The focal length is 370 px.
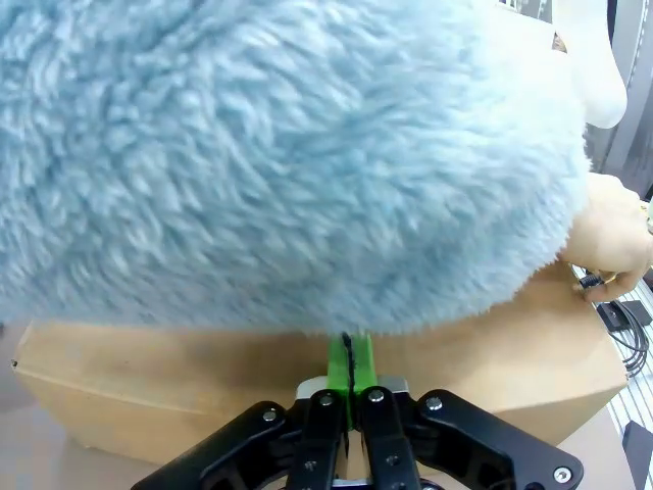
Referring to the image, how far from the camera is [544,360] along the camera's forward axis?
176 millimetres

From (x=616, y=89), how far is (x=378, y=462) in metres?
0.68

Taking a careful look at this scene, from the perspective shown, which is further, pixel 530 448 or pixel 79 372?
pixel 79 372

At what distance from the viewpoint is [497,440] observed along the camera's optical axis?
0.256 feet

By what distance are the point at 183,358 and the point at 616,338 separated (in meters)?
0.70

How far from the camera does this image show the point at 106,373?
148mm

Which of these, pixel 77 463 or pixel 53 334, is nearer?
pixel 53 334

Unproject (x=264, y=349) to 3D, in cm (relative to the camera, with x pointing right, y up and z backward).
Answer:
(-2.9, -4.8, -17.3)

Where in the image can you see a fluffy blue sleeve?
(286, 154)

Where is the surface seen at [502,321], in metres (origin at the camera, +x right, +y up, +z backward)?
(0.106, -0.042, -0.200)

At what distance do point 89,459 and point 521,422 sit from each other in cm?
27.6

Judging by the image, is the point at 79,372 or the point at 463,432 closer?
the point at 463,432

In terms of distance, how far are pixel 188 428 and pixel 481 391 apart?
14.2cm

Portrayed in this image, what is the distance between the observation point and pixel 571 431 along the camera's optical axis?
0.629ft

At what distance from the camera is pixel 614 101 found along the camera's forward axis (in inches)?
17.45

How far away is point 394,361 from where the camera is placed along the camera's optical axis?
17.3cm

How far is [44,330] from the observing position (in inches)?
6.27

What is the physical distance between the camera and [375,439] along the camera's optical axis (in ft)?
0.27
